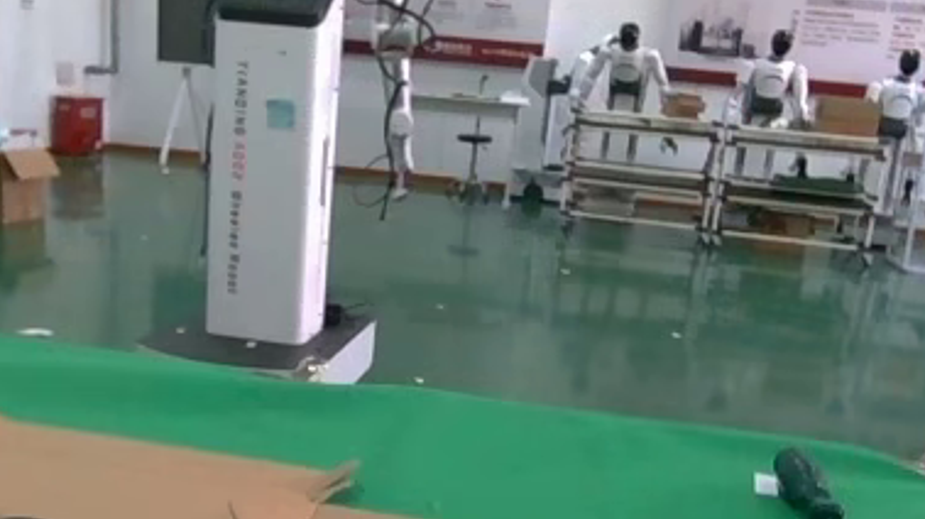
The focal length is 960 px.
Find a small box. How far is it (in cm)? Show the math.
Pixel: (845, 116)
Endpoints: (819, 113), (879, 120)
Apparent size = sqrt((879 - 819)**2 + (120 - 113)**2) = 60 px
True size ~ 38.0 cm
Depth = focal length * true size / apparent size = 960 * 38.0 / 60 = 608.0 cm
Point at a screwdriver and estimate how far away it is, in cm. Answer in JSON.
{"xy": [801, 483], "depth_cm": 65.9}
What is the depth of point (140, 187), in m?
6.462
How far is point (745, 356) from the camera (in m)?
4.022
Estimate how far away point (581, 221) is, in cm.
651.2
